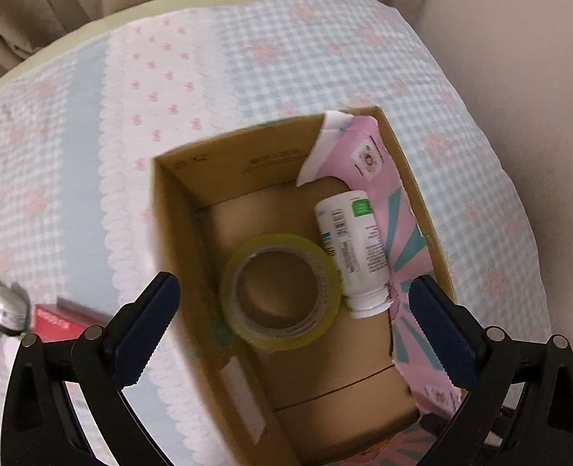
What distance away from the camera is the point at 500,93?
0.380m

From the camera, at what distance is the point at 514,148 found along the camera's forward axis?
0.401 meters

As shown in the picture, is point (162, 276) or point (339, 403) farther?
point (339, 403)

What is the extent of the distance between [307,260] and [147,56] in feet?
1.161

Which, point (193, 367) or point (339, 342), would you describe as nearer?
point (193, 367)

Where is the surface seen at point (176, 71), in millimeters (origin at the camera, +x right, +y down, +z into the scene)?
(-150, -209, 293)

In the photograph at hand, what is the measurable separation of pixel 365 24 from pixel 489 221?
0.369 metres

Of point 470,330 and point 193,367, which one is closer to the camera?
point 470,330

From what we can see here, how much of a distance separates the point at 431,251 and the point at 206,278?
0.576 ft

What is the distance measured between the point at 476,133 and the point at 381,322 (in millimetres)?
319

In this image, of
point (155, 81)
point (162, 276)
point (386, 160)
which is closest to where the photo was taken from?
point (162, 276)

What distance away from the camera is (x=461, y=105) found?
1.107 feet

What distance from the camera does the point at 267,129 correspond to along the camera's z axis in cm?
18.0

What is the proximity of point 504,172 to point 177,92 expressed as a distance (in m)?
0.488

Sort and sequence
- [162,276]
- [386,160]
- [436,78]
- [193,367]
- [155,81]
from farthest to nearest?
[436,78] > [155,81] > [386,160] > [193,367] > [162,276]

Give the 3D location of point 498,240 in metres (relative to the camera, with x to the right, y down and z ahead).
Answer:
(0.286, 0.020, 0.288)

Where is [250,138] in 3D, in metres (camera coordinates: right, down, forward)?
(-0.026, -0.066, 0.182)

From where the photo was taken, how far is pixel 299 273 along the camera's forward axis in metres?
0.264

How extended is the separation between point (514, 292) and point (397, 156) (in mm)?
289

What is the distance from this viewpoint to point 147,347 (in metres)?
0.079

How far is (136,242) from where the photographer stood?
25.2 centimetres

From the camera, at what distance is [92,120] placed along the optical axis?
0.887ft

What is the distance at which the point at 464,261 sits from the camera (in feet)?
0.914
